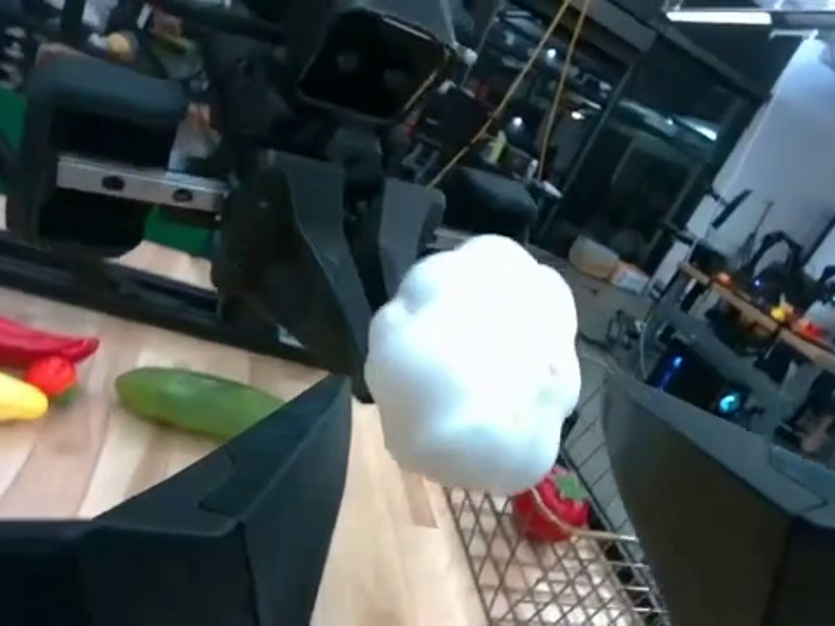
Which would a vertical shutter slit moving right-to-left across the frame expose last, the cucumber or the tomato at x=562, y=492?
the cucumber
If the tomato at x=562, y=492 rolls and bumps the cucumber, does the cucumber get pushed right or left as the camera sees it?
left
